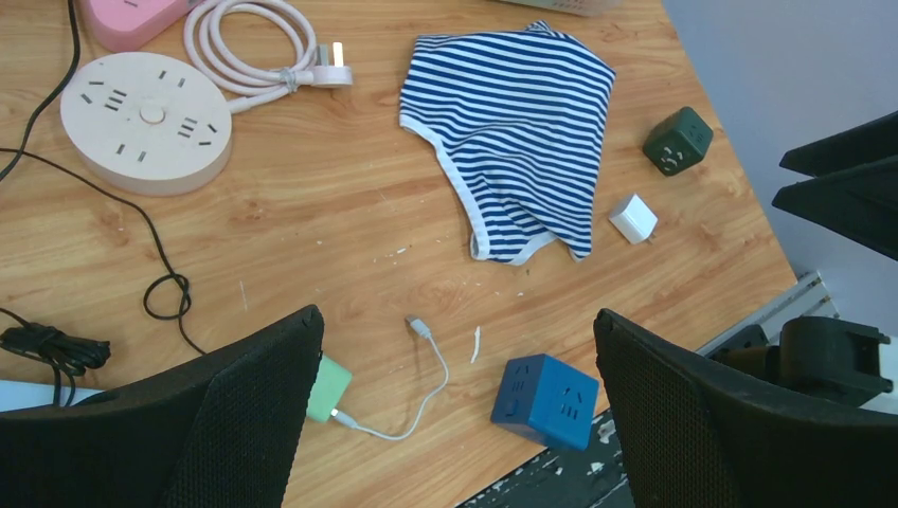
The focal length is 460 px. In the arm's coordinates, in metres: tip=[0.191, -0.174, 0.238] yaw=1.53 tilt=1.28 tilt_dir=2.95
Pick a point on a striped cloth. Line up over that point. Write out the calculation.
Striped cloth: pixel (506, 90)
Where the gripper would land: (330, 377)
Gap right in the image: about 0.147 m
Gap up in the image: about 0.304 m
Image right, in the arm's axes = (cos(yaw), sin(yaw)) = (cos(1.53), sin(1.53)) = (0.041, 0.999)
Image up, in the arm's axes = (-sin(yaw), cos(yaw)) = (-0.999, 0.041)
Move = gap right * image right + gap up * image up = 0.147 * (0.041, 0.999) + 0.304 * (-0.999, 0.041) = (-0.298, 0.159) m
Target = tip + move = (0.191, -0.174) + (-0.298, 0.159) = (-0.107, -0.015) m
Length of the move = sqrt((-0.298)^2 + 0.159^2) = 0.338 m
Lined up before moving (within 0.02 m)? 0.338 >= 0.02, so no
